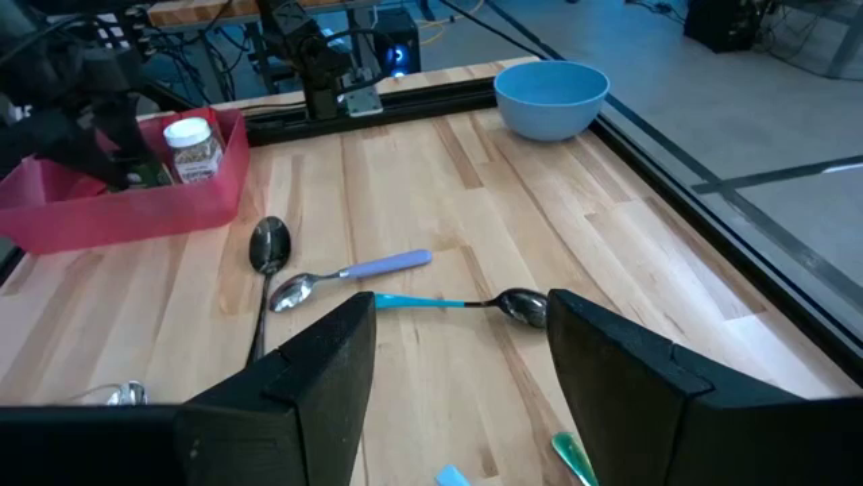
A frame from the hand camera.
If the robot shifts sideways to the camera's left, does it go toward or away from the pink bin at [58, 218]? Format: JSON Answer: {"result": "toward"}
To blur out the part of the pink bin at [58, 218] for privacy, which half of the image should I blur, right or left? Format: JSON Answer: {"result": "left"}
